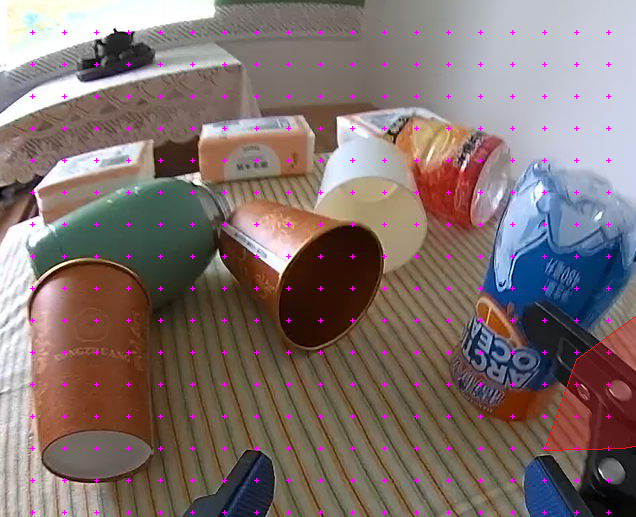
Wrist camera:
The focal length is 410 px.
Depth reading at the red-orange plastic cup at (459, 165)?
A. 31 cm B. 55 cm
A
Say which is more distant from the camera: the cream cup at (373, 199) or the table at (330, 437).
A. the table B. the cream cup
B
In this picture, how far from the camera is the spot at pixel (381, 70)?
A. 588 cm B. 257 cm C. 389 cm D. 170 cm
D
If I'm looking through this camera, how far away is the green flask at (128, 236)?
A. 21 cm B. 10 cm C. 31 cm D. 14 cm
A
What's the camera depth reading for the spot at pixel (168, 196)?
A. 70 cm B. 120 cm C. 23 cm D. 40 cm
C
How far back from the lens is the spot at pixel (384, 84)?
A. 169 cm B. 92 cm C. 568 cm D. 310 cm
A
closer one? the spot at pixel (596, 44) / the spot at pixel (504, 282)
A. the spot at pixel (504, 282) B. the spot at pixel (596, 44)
A
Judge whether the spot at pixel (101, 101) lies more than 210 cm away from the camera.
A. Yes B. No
B
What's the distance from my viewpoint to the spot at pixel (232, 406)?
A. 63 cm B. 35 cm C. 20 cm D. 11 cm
C
